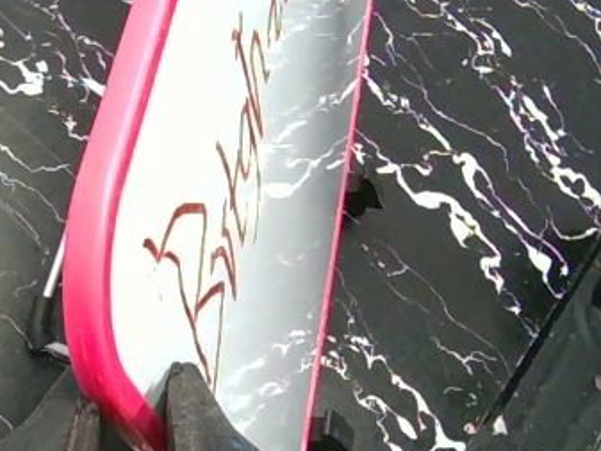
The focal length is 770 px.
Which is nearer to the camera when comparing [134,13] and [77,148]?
[134,13]

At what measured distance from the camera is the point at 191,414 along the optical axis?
0.11m

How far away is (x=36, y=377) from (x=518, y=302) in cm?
30.7

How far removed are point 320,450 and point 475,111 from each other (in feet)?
0.90

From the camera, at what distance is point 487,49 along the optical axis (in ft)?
1.96

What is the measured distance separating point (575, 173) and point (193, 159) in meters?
0.49

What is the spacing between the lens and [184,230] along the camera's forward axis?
0.462 ft

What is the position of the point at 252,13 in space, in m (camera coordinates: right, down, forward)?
(-0.012, -0.048, 0.181)

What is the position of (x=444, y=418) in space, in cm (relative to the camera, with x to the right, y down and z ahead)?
(7.9, 10.9, 45.2)

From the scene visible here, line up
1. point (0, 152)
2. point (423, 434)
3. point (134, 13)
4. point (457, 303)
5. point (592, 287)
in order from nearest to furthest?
point (134, 13) < point (0, 152) < point (423, 434) < point (457, 303) < point (592, 287)

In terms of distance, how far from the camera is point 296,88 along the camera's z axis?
242 mm

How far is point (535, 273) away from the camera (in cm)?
53.2

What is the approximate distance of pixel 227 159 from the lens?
170 millimetres

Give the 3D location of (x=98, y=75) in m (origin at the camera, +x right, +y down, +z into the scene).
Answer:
(-0.114, -0.085, 0.430)

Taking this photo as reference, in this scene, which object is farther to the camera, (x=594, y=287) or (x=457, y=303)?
(x=594, y=287)

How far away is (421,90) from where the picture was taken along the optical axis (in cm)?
54.8

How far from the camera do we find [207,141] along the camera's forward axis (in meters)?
0.15

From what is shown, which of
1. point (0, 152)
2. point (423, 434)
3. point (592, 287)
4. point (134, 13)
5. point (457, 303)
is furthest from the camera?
point (592, 287)

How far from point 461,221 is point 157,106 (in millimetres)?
420

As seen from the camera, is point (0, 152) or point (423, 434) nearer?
point (0, 152)

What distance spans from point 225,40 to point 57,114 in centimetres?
27.4

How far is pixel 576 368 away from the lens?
51.6cm

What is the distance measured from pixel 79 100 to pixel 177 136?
12.17 inches
